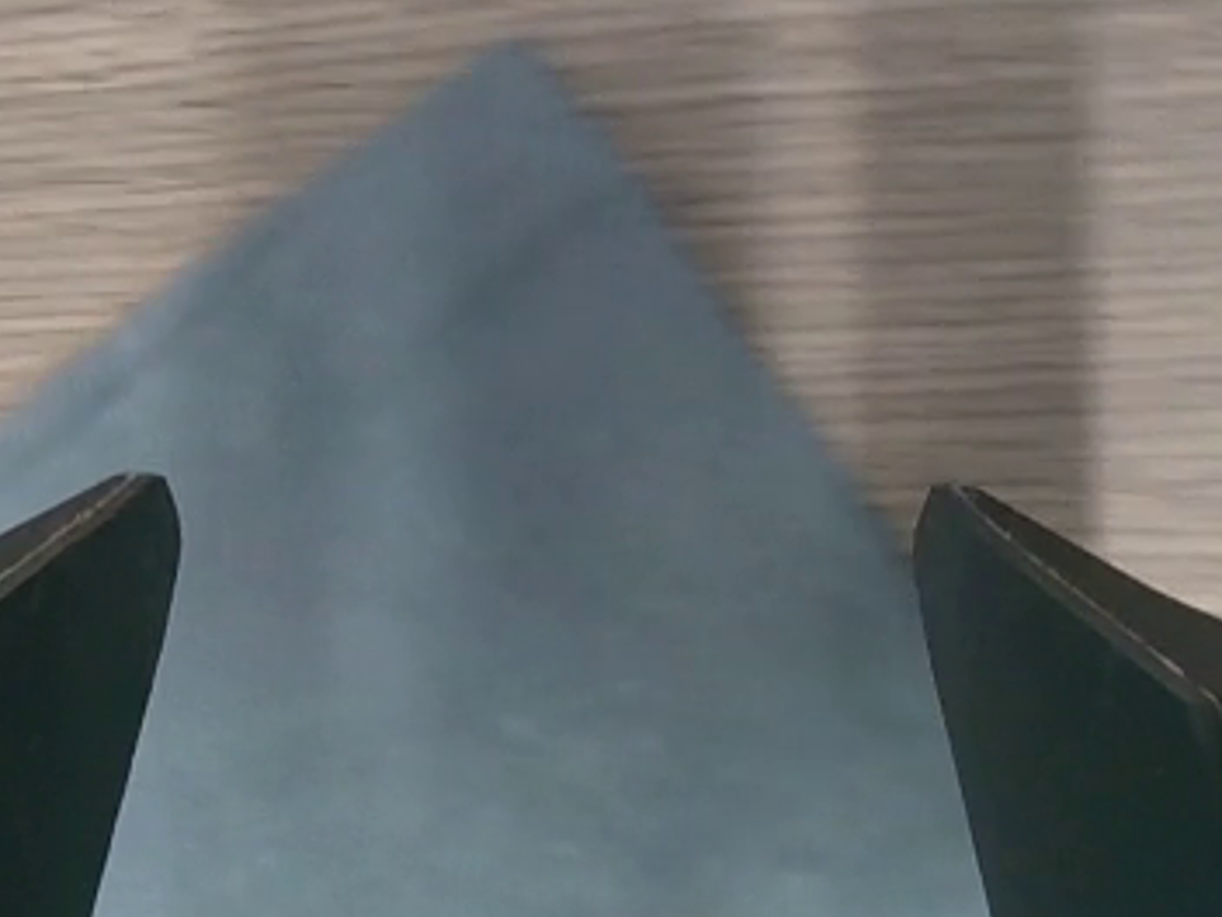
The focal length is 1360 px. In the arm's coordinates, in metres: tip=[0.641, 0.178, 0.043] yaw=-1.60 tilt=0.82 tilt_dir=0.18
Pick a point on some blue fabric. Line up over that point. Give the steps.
Blue fabric: pixel (543, 852)
Spot straight below the gripper: (561, 489)
Gap right in the picture ≈ -0.003 m
Gap up in the picture ≈ -0.047 m
Picture right, in the arm's axes = (cos(yaw), sin(yaw)) = (cos(-1.60), sin(-1.60)) = (-0.029, -1.000)
Picture up, in the arm's axes = (-sin(yaw), cos(yaw)) = (1.000, -0.029)
Move = gap right * picture right + gap up * picture up = -0.003 * (-0.029, -1.000) + (-0.047) * (1.000, -0.029) = (-0.047, 0.004) m
New position = tip + move = (0.641, 0.178) + (-0.047, 0.004) = (0.594, 0.182) m
Length of the move = sqrt((-0.047)^2 + 0.004^2) = 0.047 m
Lined up before the move (within 0.02 m)? 0.047 >= 0.02, so no
